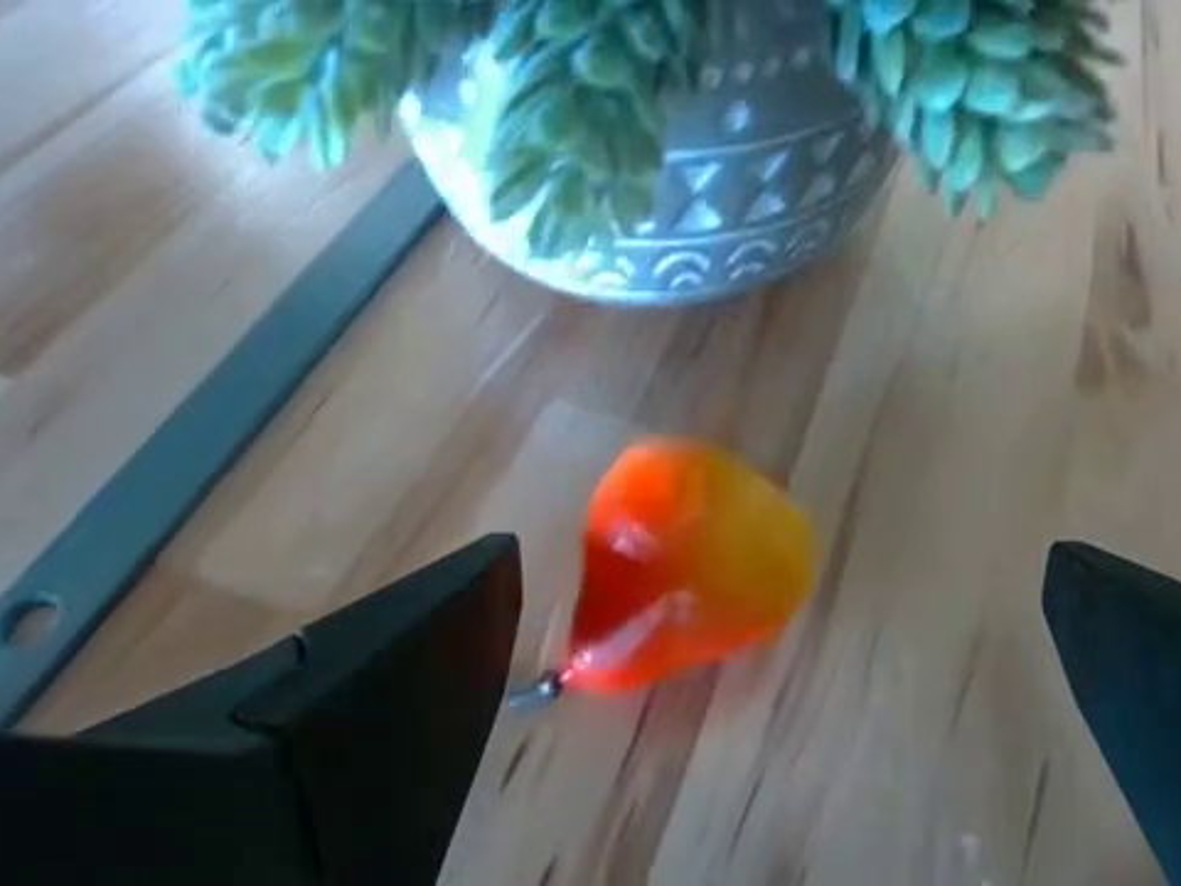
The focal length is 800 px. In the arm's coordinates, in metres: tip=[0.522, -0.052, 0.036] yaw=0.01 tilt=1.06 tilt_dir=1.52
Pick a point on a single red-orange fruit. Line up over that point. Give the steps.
Single red-orange fruit: at (687, 594)
Going straight down, the gripper lands at: (784, 588)
Error right in the image ≈ -0.014 m
Error up in the image ≈ -0.009 m
Image right, in the arm's axes = (cos(yaw), sin(yaw)) = (cos(0.01), sin(0.01)) = (1.000, 0.010)
Image up, in the arm's axes = (-sin(yaw), cos(yaw)) = (-0.010, 1.000)
Move = error right × image right + error up × image up = -0.014 × (1.000, 0.010) + (-0.009) × (-0.010, 1.000) = (-0.014, -0.009) m
Goal = tip + move = (0.522, -0.052) + (-0.014, -0.009) = (0.508, -0.061) m
Length of the move = √((-0.014)² + (-0.009)²) = 0.017 m
Already lined up (within 0.02 m)? 0.017 < 0.02, so yes
